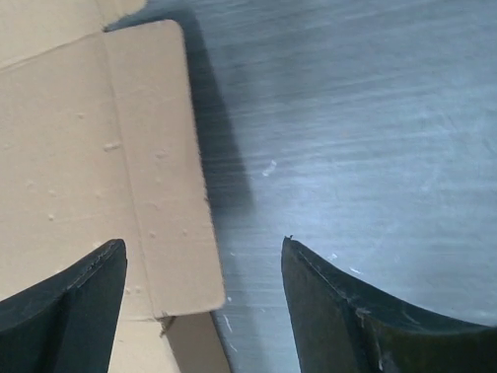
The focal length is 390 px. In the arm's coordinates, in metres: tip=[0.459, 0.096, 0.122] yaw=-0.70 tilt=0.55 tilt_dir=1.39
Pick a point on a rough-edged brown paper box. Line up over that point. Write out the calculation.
Rough-edged brown paper box: pixel (47, 144)
Going straight down, the gripper lands at: (252, 161)
Offset right in the image ~ -0.135 m
Offset up in the image ~ 0.007 m
Image right, in the arm's axes = (cos(yaw), sin(yaw)) = (cos(-0.70), sin(-0.70)) = (0.765, -0.644)
Image up, in the arm's axes = (-sin(yaw), cos(yaw)) = (0.644, 0.765)
Move = offset right * image right + offset up * image up = -0.135 * (0.765, -0.644) + 0.007 * (0.644, 0.765) = (-0.099, 0.092) m
New position = tip + move = (0.459, 0.096) + (-0.099, 0.092) = (0.360, 0.188) m
Distance to move = sqrt((-0.099)**2 + 0.092**2) = 0.135 m
Lined up already (within 0.02 m)? 0.135 >= 0.02, so no
